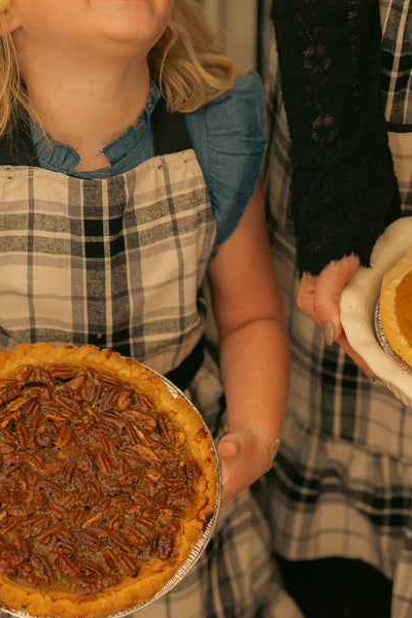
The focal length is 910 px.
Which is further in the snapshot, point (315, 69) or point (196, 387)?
point (196, 387)

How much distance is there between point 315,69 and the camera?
0.94m

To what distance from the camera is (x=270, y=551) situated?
1320 mm

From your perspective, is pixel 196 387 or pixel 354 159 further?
pixel 196 387

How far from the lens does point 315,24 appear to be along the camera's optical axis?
92 cm

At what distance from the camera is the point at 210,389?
3.90 ft

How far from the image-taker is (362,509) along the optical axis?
4.05 ft

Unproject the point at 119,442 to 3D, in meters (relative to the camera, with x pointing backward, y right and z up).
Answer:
(-0.97, -0.09, -0.14)

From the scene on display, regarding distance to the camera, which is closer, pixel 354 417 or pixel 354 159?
pixel 354 159

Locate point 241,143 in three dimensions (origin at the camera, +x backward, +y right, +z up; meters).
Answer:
(-1.05, 0.04, 0.19)

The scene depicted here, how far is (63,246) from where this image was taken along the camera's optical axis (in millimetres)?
1004

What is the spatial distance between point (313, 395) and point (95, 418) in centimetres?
35

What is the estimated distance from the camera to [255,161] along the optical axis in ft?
3.46

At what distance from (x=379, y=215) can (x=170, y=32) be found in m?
0.33

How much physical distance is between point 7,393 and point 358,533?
547 millimetres

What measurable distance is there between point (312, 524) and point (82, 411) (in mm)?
448

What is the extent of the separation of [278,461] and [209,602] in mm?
207

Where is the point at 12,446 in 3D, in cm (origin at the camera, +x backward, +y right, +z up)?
(-96, -20, -14)

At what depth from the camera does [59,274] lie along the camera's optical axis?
3.32 feet

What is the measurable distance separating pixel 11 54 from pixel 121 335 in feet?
1.12

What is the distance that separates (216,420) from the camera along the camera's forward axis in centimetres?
120
